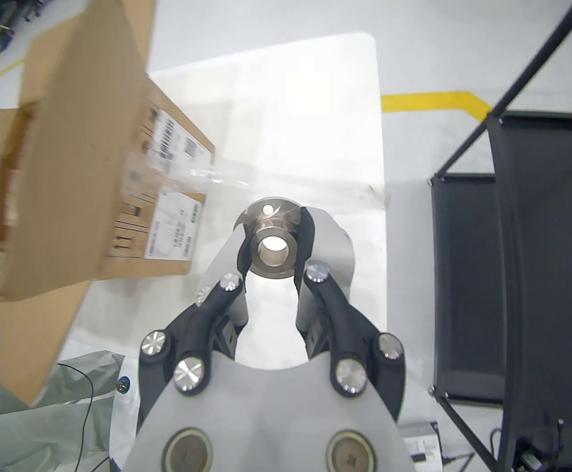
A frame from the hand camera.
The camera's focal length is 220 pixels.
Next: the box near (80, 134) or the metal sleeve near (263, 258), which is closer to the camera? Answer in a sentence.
From the camera's viewpoint, the closer of the box near (80, 134) and the metal sleeve near (263, 258) is the metal sleeve.
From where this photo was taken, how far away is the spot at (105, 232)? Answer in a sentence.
From the look of it, the spot at (105, 232) is 0.206m from the camera.
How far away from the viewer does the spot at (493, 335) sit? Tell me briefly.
The spot at (493, 335) lies at roughly 0.658m from the camera.
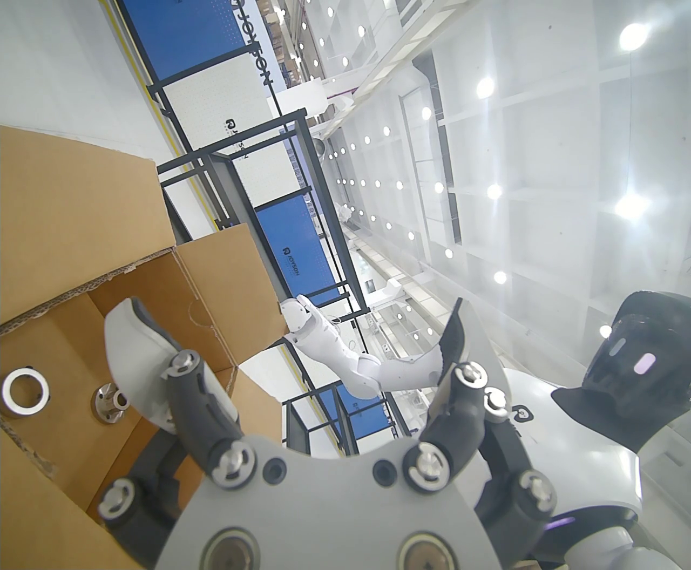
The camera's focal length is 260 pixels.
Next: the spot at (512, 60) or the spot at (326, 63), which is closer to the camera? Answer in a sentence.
From the camera's viewpoint, the closer of the spot at (512, 60) and the spot at (326, 63) is the spot at (512, 60).
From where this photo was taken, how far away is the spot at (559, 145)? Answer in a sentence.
From the look of it, the spot at (559, 145) is 3.410m from the camera.
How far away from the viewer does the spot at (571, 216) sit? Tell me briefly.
The spot at (571, 216) lies at roughly 3.660m from the camera.
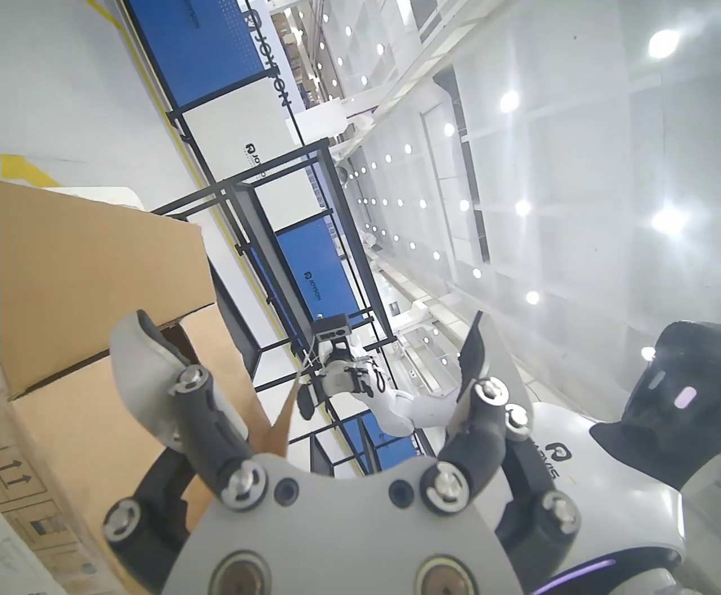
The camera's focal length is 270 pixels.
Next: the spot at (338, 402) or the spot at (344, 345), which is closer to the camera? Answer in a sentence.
From the camera's viewpoint, the closer of the spot at (338, 402) and the spot at (344, 345) is the spot at (344, 345).
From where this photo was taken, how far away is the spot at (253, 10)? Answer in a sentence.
From the look of it, the spot at (253, 10) is 2.283m from the camera.
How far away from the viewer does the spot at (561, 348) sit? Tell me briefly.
The spot at (561, 348) lies at roughly 4.926m from the camera.
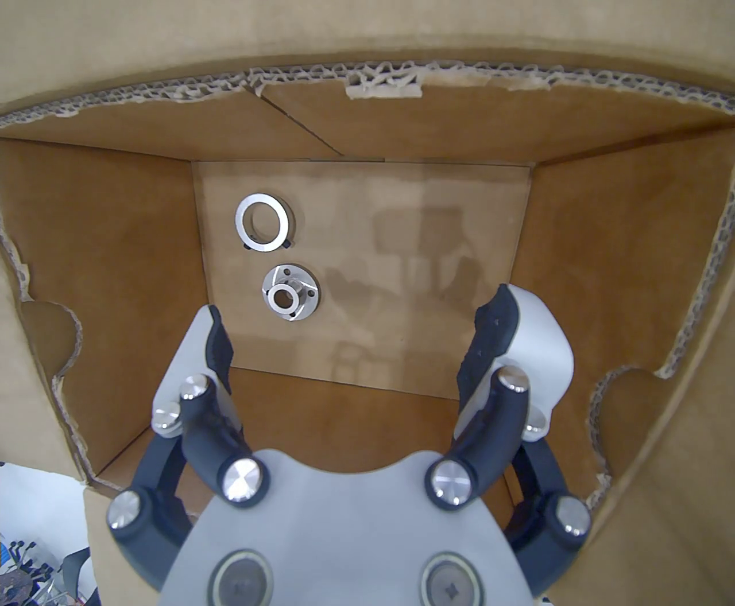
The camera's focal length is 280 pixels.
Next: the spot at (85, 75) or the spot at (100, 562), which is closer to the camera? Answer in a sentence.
From the camera's viewpoint, the closer of the spot at (85, 75) and the spot at (100, 562) is the spot at (85, 75).
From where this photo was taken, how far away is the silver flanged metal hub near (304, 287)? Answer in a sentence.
From the look of it, the silver flanged metal hub near (304, 287) is 0.255m from the camera.
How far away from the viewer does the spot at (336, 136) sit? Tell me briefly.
The spot at (336, 136) lies at roughly 0.141m from the camera.
